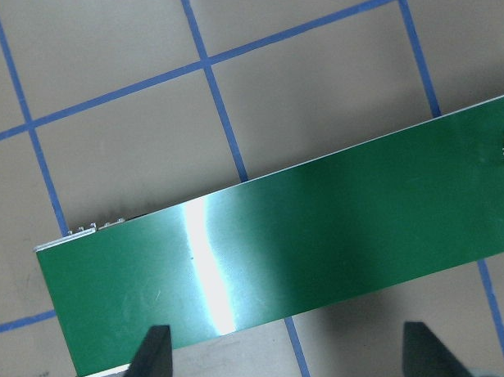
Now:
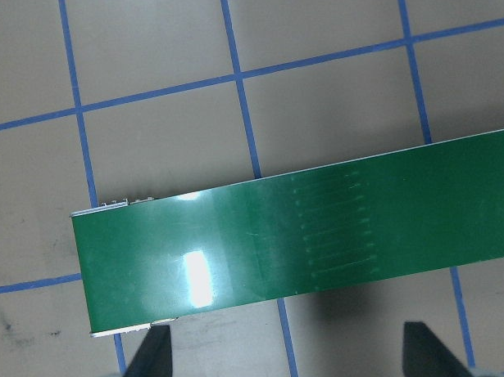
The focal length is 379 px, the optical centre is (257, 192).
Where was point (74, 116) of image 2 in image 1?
[26, 133]
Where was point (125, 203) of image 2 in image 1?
[93, 229]
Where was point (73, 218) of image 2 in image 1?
[37, 253]
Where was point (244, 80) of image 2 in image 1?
[213, 66]
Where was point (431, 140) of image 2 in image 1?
[438, 110]
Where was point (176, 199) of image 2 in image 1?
[151, 217]
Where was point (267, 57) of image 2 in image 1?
[236, 36]
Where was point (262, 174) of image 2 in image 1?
[248, 175]
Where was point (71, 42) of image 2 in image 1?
[10, 47]
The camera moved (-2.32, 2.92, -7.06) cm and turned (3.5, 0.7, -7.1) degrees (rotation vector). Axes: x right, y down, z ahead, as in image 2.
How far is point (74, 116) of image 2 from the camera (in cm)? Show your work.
In image 1: (26, 133)
Lens distortion: small
With the camera's turn undone = (26, 133) rotated by (-3.5, -0.7, 7.1) degrees = (30, 128)
Shift in x = 30 − 74 = -44 px
Pixels from centre = 30 − 257 = -227 px
Depth = (focal length × move right − pixels from centre × move ahead) / shift = (379 × (-2.32) − (-227) × (-7.06)) / (-44) = (-879.28 − 1602.62) / (-44) = -2481.9 / (-44) = 56.4 cm
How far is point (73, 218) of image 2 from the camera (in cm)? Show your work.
In image 1: (37, 253)
Lens distortion: small
With the camera's turn undone = (37, 253) rotated by (-3.5, -0.7, 7.1) degrees = (21, 249)
Shift in x = 21 − 73 = -52 px
Pixels from centre = 21 − 257 = -236 px
Depth = (focal length × move right − pixels from centre × move ahead) / shift = (379 × (-2.32) − (-236) × (-7.06)) / (-52) = (-879.28 − 1666.16) / (-52) = -2545.44 / (-52) = 49.0 cm
